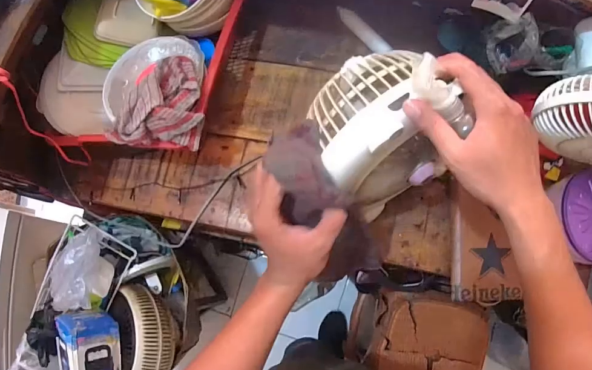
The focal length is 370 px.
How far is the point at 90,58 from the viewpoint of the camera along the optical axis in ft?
1.696

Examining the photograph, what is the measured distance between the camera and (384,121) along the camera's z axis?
1.048 ft

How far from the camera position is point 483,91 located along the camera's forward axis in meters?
0.276

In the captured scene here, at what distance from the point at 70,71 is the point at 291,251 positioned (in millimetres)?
479

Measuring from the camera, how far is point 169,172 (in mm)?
611

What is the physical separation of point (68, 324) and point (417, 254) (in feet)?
2.212

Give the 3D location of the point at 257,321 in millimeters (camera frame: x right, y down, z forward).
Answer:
(-42, 137, 362)

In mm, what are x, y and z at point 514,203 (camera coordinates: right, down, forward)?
(172, 9, 261)

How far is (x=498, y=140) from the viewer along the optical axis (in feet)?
0.883

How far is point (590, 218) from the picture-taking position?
1.338 ft

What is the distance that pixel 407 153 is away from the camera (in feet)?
1.334

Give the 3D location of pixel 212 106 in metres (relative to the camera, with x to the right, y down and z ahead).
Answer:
(-0.146, -0.138, 0.626)

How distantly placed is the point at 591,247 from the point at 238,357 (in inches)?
19.34

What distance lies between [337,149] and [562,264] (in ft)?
0.744

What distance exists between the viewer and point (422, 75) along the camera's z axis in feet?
0.928

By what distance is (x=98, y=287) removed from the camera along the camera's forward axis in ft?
2.297
